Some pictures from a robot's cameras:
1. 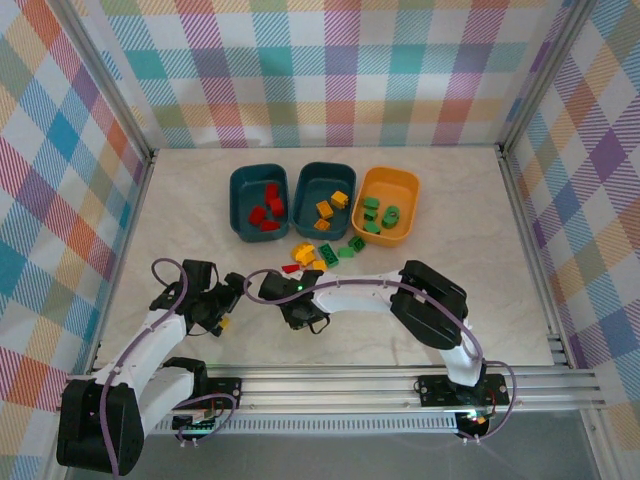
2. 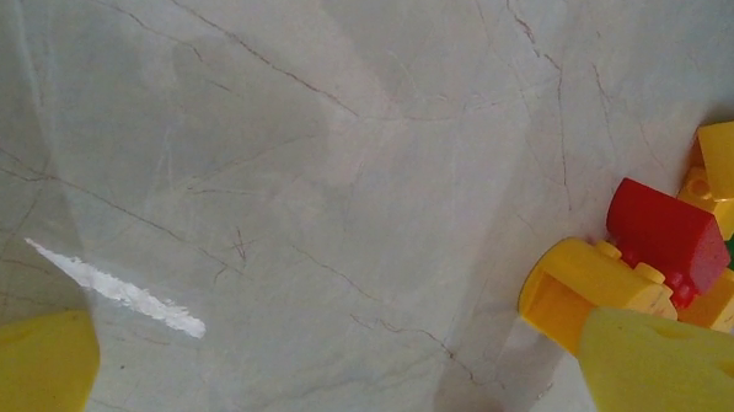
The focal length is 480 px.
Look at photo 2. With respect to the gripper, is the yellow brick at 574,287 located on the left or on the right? Right
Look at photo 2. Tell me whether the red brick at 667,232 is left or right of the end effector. Right
